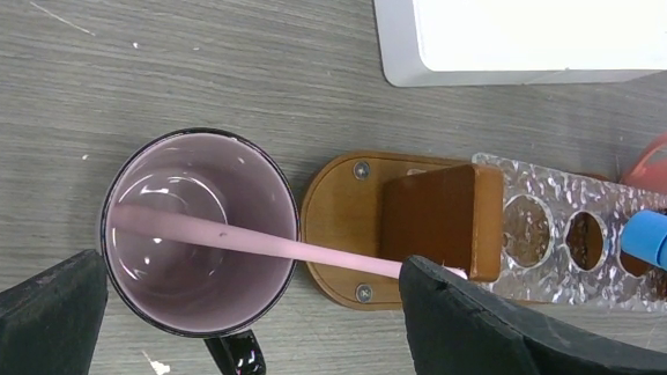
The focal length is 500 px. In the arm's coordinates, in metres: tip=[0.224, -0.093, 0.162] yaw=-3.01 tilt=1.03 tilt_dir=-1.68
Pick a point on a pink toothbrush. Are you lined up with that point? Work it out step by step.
Pink toothbrush: at (153, 223)
Spot straight below the gripper: (160, 262)
Error right in the image ≈ -0.012 m
Error up in the image ≈ 0.019 m
Image right, in the arm's axes = (cos(yaw), sin(yaw)) = (cos(-3.01), sin(-3.01)) = (-0.991, -0.131)
Image up, in the arm's axes = (-sin(yaw), cos(yaw)) = (0.131, -0.991)
Move = error right · image right + error up · image up = -0.012 · (-0.991, -0.131) + 0.019 · (0.131, -0.991) = (0.014, -0.017) m
New position = tip + move = (0.224, -0.093) + (0.014, -0.017) = (0.238, -0.110) m
Length of the move = √(0.014² + (-0.017)²) = 0.022 m
Lined up (within 0.02 m)? 0.022 ≥ 0.02, so no
